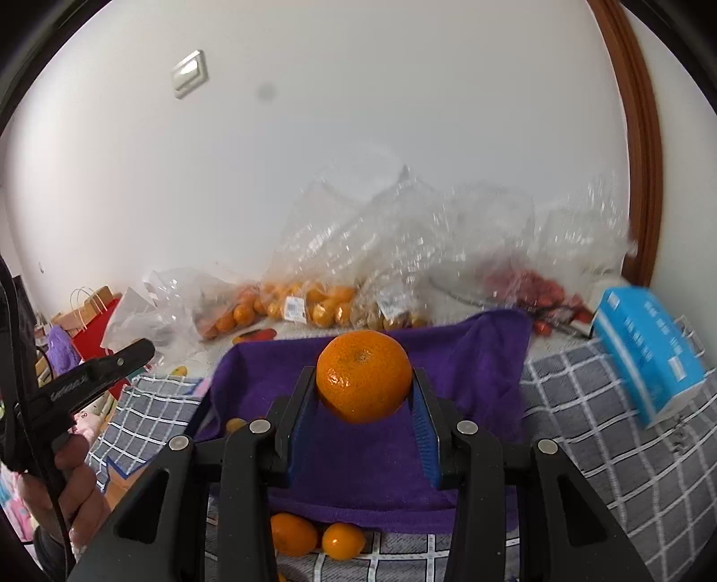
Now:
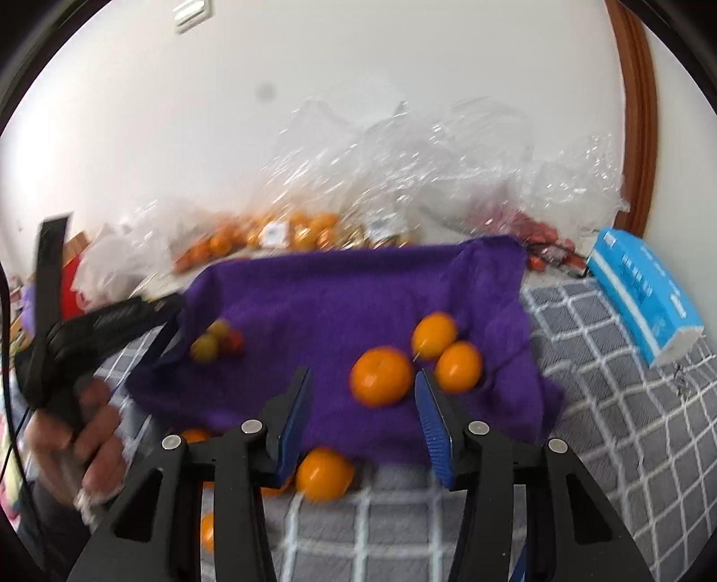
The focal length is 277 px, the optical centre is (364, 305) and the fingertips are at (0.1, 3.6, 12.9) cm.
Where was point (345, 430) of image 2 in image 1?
[359, 512]
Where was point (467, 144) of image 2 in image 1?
[470, 222]
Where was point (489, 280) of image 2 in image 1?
[491, 362]
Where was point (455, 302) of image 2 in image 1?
[461, 383]
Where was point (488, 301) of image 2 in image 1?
[490, 384]
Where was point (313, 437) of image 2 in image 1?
[333, 516]
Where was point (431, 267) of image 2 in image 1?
[441, 345]
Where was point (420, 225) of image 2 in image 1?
[429, 302]
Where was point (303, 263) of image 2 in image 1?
[323, 344]
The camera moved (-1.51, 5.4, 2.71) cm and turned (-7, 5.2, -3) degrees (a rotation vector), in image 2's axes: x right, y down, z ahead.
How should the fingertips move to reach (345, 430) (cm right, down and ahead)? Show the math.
Same point in image 1: (359, 512)
Lens distortion: too large to triangulate
Depth ≈ 14.1 cm
Right of the camera ≈ -1.0 cm
Down from the camera ≈ 6.9 cm
Offset = (right, down, depth) − fingertips = (-1.0, 6.9, 14.1) − (0.1, 3.6, 12.9) = (-1.1, 3.3, 1.2) cm
If I closed now, would that point be between the fingertips? no
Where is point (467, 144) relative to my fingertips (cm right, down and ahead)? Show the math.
Same point in image 1: (470, 222)
Lens distortion: too large to triangulate
Depth ≈ 24.2 cm
Right of the camera ≈ 10.9 cm
Down from the camera ≈ -17.0 cm
Offset = (right, down, depth) − fingertips = (10.9, -17.0, 24.2) − (0.1, 3.6, 12.9) = (10.8, -20.6, 11.3) cm
If I closed now, would that point be between the fingertips? no
